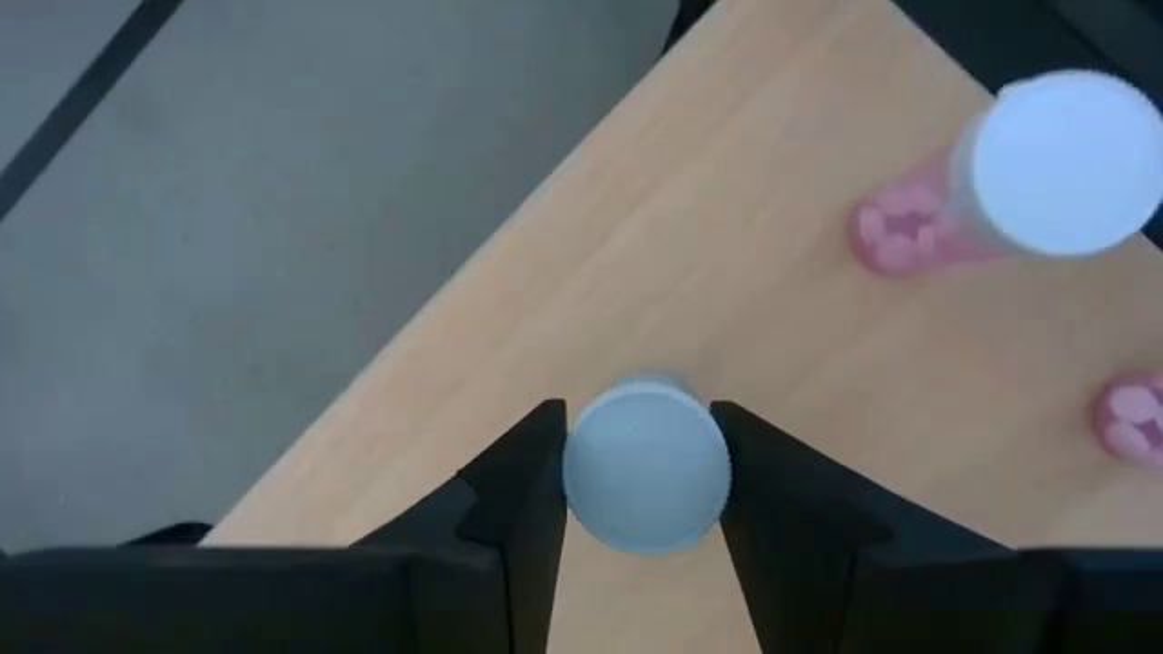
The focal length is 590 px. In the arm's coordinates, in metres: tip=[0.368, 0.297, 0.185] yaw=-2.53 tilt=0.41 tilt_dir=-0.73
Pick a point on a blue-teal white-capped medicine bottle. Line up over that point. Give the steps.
Blue-teal white-capped medicine bottle: at (644, 465)
Going straight down, the gripper lands at: (640, 435)
Gap right in the picture: about 0.001 m
Gap up in the picture: about -0.001 m
Picture right, in the arm's axes = (cos(yaw), sin(yaw)) = (cos(-2.53), sin(-2.53)) = (-0.819, -0.574)
Picture up, in the arm's axes = (-sin(yaw), cos(yaw)) = (0.574, -0.819)
Move = gap right * picture right + gap up * picture up = 0.001 * (-0.819, -0.574) + (-0.001) * (0.574, -0.819) = (-0.001, 0.000) m
Target = tip + move = (0.368, 0.297) + (-0.001, 0.000) = (0.367, 0.297) m
Length of the move = sqrt((-0.001)^2 + 0.000^2) = 0.001 m
Lined up before the move (within 0.02 m)? 0.001 < 0.02, so yes
